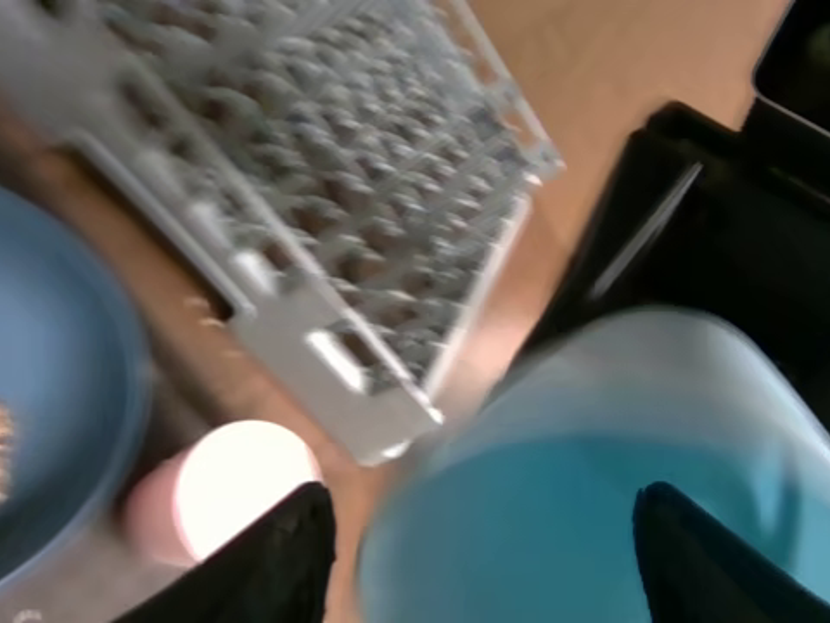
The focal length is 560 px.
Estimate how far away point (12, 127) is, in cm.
33.3
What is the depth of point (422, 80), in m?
0.706
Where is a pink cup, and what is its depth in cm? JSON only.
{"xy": [225, 481], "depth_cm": 28.0}
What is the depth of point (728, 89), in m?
0.762
